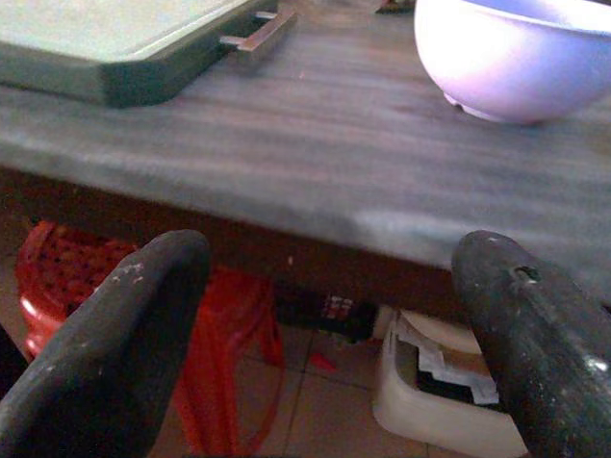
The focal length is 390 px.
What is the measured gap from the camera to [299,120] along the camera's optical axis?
21.0 cm

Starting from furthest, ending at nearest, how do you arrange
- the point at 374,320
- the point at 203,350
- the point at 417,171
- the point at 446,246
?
the point at 374,320
the point at 203,350
the point at 417,171
the point at 446,246

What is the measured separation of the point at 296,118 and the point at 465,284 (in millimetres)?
145

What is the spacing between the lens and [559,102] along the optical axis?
0.692ft

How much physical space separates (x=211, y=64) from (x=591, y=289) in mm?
243

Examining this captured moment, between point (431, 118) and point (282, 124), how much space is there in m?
0.093

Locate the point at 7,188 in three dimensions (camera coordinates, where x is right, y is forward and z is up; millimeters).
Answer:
(-146, 189, 20)

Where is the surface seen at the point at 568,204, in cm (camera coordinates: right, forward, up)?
(12.2, 17.6, 1.1)

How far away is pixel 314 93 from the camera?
0.784ft

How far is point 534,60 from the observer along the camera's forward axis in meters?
0.191

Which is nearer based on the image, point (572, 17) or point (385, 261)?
point (385, 261)

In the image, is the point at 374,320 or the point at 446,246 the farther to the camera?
the point at 374,320

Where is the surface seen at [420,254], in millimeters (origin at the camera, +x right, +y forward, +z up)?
(47, 159, -11)

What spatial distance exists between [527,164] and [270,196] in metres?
0.139

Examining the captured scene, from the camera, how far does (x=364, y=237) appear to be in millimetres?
160

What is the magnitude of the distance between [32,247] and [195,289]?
45.2 centimetres

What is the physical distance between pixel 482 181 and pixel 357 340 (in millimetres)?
779

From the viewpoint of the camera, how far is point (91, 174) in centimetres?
17.0

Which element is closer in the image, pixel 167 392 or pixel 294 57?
pixel 167 392

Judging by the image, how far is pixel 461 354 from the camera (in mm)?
637

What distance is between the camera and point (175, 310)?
0.078 m

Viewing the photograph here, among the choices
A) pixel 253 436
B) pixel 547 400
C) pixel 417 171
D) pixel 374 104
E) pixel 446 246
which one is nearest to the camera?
pixel 547 400

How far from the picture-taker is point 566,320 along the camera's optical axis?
0.061m
